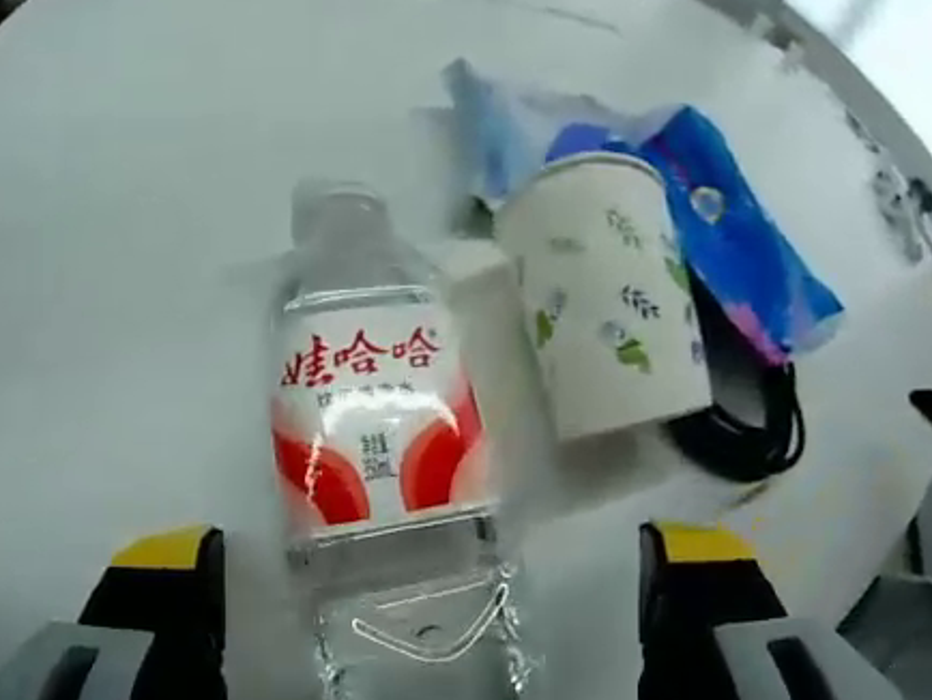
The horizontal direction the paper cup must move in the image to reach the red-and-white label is left.
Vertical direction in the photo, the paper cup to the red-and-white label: down.
